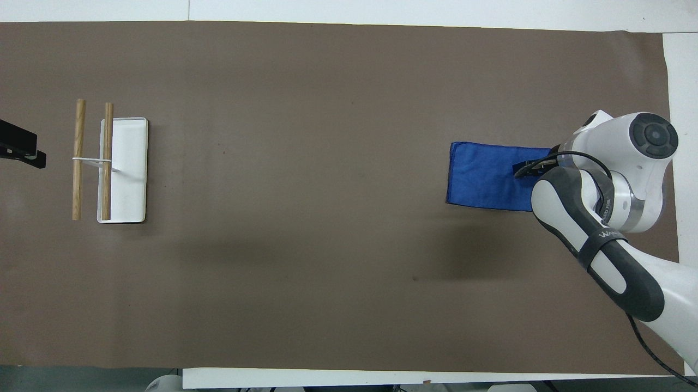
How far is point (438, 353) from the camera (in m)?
0.818
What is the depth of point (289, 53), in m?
0.881
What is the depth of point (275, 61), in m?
0.881
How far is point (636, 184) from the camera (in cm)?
53.4
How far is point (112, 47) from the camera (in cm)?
88.2
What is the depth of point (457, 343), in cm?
82.0
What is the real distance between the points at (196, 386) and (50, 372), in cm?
122.2
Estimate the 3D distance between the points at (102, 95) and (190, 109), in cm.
21.5
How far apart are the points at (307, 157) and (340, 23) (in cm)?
33.4
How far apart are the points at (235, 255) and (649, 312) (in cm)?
73.1
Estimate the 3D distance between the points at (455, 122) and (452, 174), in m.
0.126
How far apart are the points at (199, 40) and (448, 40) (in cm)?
59.0
